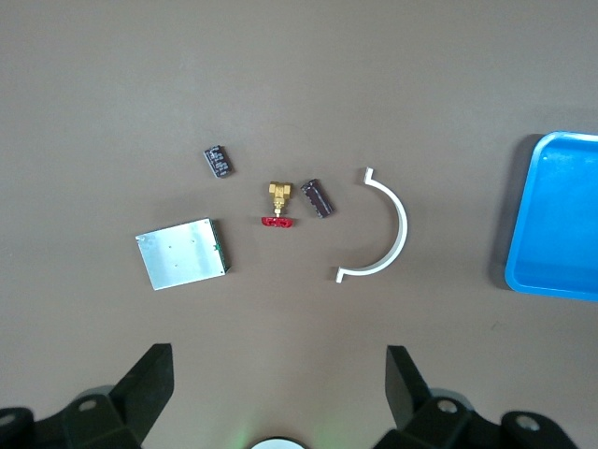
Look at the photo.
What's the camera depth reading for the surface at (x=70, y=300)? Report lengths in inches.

26.2

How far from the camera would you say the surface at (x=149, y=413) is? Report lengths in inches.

5.0

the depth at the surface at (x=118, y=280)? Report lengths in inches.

25.7

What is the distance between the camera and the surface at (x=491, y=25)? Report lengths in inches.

21.6

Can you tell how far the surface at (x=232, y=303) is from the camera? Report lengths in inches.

25.8

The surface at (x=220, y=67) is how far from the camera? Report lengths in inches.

22.6

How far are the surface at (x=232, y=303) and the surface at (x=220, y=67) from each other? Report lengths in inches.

15.8

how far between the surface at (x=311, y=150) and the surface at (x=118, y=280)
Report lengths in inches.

16.5

